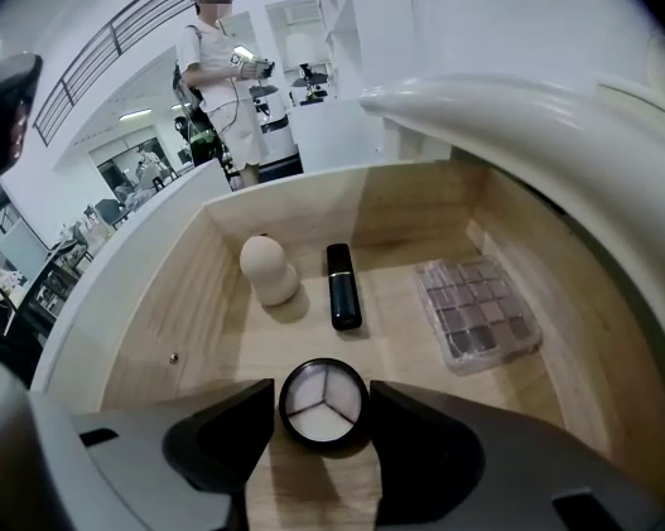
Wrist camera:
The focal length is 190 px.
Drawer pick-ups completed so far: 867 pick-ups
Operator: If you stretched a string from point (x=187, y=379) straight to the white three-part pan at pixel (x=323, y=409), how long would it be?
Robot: My estimate is 3.6 inches.
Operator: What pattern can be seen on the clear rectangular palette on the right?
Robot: It has a grid of small squares in muted, brownish and greyish shades.
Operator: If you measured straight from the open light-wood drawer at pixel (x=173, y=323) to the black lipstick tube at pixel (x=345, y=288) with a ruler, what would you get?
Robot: I'd say 4.7 inches.
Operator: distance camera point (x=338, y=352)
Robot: The depth is 4.8 inches.
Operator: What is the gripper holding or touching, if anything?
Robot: A round three-section makeup compact
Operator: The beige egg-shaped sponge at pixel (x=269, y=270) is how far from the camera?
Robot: Depth: 5.1 inches.
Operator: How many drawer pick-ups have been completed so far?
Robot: 867 pick-ups
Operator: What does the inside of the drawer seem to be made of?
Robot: It seems to be made of light-coloured wood.
